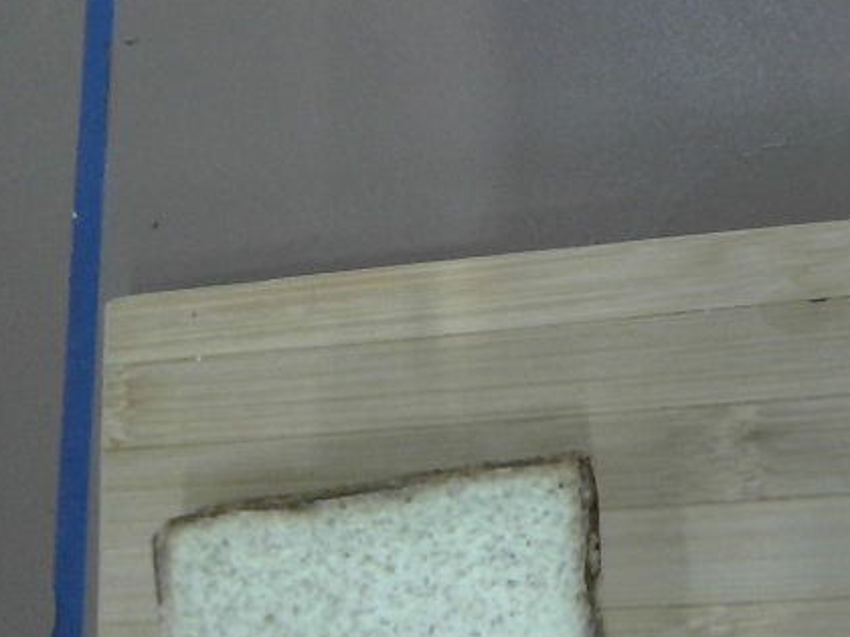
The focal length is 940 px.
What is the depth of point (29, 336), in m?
0.283
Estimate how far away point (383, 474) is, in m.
0.241
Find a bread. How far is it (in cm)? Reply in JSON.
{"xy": [442, 581], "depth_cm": 21.9}
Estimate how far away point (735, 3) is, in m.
0.261
